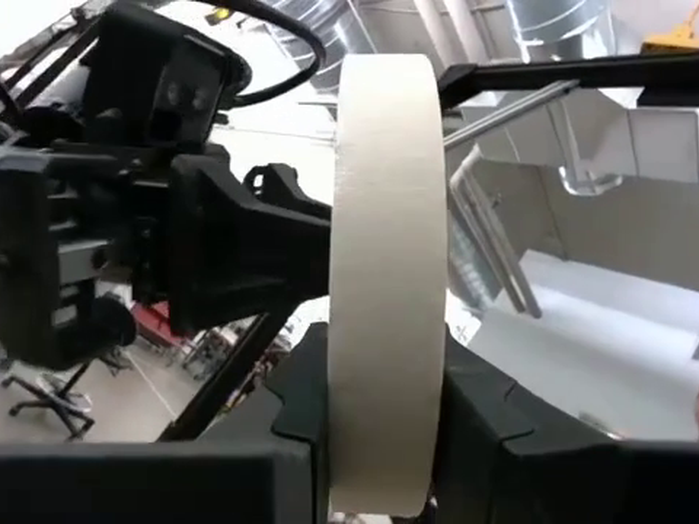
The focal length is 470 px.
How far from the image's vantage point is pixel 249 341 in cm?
69.9

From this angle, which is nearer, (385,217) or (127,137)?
(385,217)

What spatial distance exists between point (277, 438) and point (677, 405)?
3.615 meters

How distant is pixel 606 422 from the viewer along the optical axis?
3036 mm

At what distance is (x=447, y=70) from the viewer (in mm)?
849

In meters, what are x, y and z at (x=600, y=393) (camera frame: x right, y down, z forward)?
(1.657, 0.871, 3.136)

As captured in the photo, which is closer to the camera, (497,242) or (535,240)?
(497,242)

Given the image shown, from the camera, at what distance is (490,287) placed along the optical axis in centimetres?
378.4

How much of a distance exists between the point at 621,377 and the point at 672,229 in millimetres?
1008

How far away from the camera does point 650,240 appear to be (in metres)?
3.099

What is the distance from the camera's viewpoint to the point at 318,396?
7.2 centimetres

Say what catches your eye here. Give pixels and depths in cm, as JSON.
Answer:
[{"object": "roll", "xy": [380, 277], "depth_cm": 8.2}]

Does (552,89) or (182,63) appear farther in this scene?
(552,89)

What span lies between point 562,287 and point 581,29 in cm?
241.3

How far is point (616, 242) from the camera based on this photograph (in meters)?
3.285

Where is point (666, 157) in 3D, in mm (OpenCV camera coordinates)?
(1189, -391, 1794)

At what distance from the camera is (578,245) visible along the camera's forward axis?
355.6 centimetres

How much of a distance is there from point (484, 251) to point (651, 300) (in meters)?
1.204
